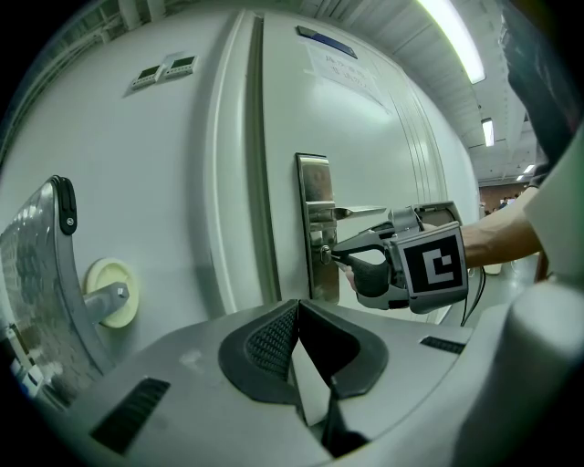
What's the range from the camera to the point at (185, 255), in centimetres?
around 21.1 cm
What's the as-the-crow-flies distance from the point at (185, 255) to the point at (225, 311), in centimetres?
around 12.8 cm
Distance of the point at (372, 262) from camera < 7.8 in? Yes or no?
no
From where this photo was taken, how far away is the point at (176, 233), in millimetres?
around 204 mm
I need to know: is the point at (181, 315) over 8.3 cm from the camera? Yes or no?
yes
